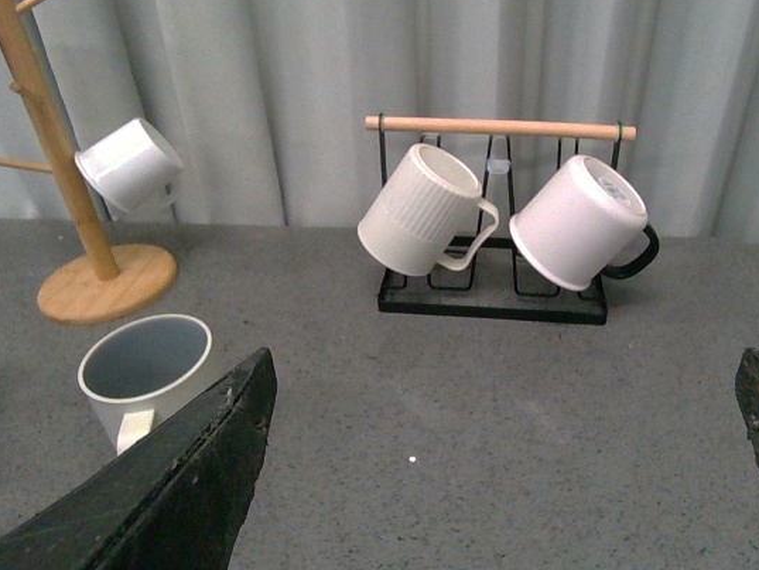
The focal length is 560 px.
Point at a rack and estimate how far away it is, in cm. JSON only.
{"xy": [499, 286], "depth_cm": 59.7}
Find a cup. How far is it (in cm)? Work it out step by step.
Position in the image: (430, 195)
Endpoints: (397, 270), (466, 167)
Size in pixels = sqrt((466 - 397)^2 + (270 - 167)^2) = 124 px
True size: about 11.4 cm
Distance = focal length * true size / size in pixels = 560 * 11.4 / 124 = 51.5 cm
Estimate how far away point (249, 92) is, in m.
0.620
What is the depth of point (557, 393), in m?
0.469
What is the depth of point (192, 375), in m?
0.357
